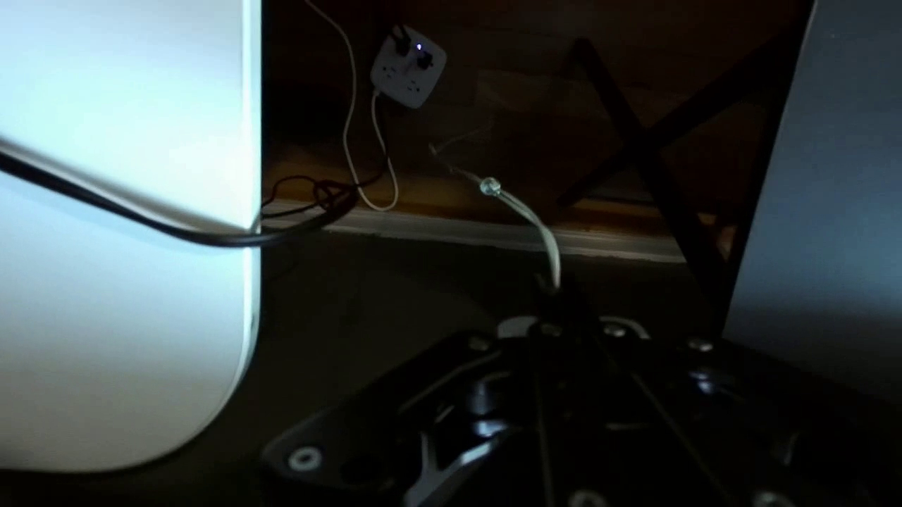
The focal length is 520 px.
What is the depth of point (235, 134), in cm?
18.8
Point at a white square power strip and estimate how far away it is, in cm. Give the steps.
Pixel: (405, 82)
Edge pixels: (391, 97), (424, 37)
Size in the image = √((424 − 391)² + (97 − 37)²) = 68 px
Actual size ≈ 10.8 cm
Depth = focal length × actual size ÷ size in the image = 520 × 10.8 ÷ 68 = 82.6 cm
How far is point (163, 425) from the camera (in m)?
0.221
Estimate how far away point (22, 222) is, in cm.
19.3
